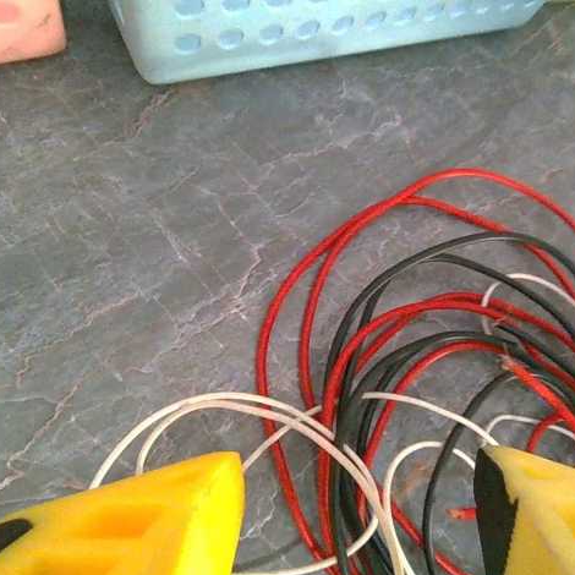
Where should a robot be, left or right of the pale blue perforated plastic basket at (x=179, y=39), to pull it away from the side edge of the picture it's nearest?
right
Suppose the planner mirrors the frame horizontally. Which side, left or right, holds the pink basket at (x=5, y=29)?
right
